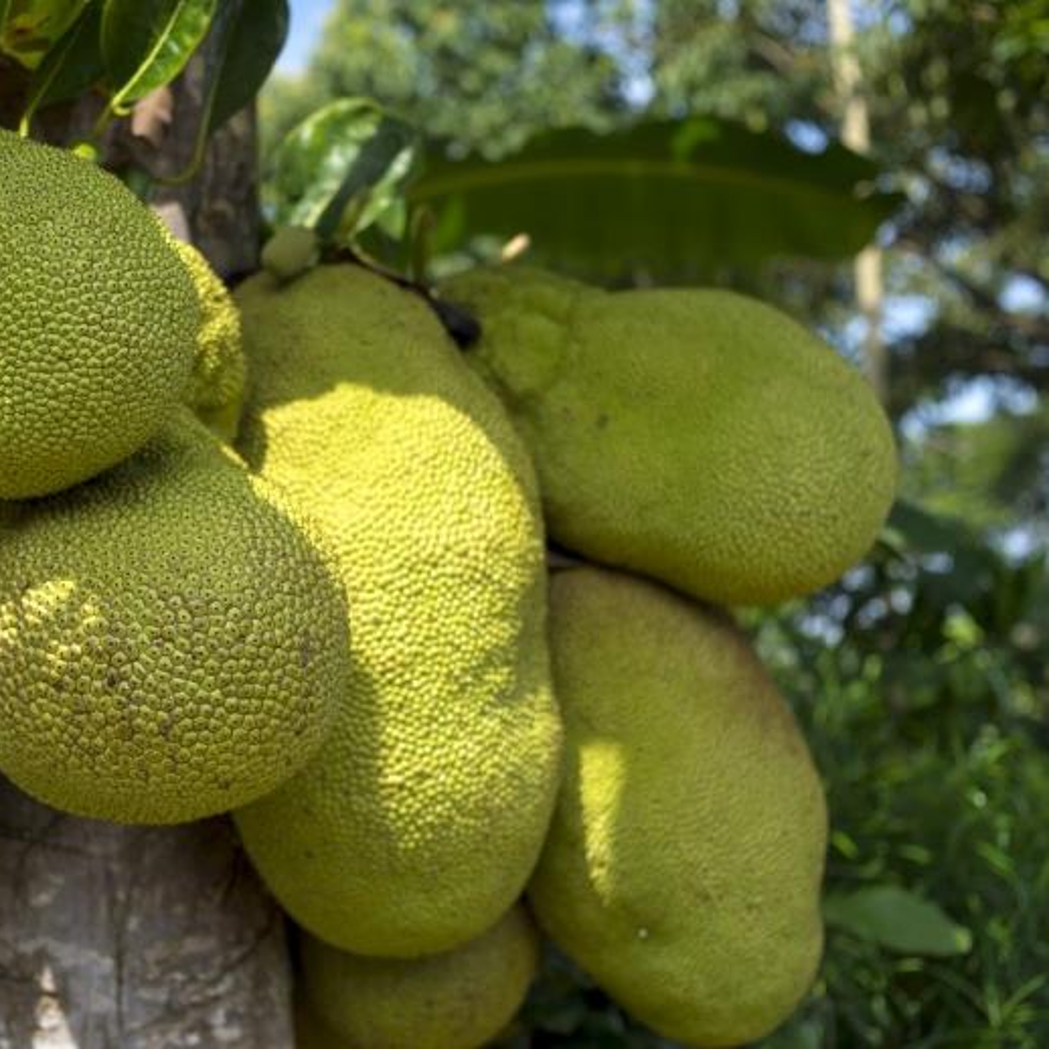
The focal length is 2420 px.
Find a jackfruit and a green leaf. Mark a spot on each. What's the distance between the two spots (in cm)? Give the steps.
Jackfruit: at (412, 618), depth: about 158.4 cm
Green leaf: at (665, 195), depth: about 251.9 cm
Gap across the image: about 51.4 cm
Depth gap = 251.9 - 158.4 = 93.5 cm
Total distance = sqrt(gap across the image^2 + depth gap^2) = sqrt(51.4^2 + 93.5^2) = 106.7 cm
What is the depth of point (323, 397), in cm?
166.8
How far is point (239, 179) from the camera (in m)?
1.808
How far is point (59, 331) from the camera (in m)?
1.408
